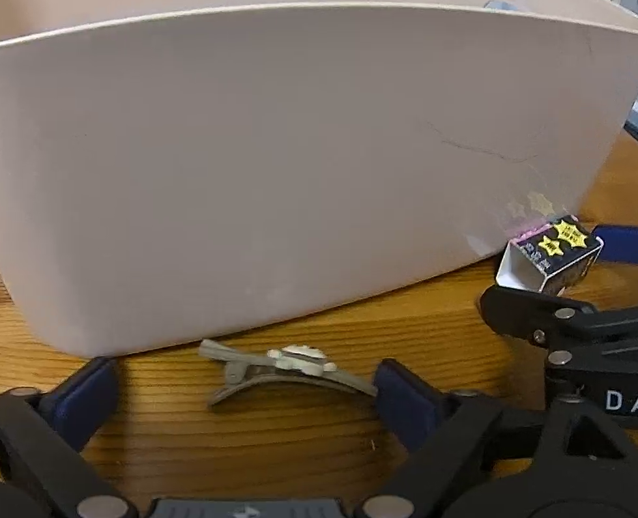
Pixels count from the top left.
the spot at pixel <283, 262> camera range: 5.6 in
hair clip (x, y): <284, 369>
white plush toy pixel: No white plush toy in view
